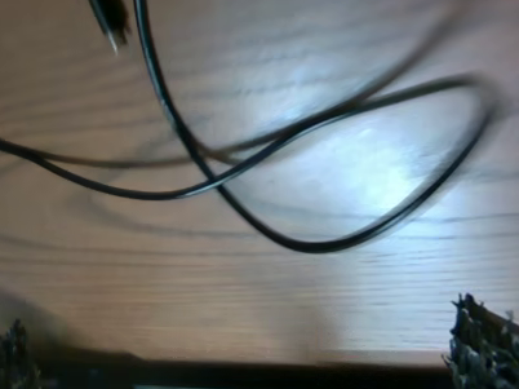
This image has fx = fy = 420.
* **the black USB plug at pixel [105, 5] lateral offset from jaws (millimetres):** left by 52
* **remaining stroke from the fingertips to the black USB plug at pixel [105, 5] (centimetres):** 12.2
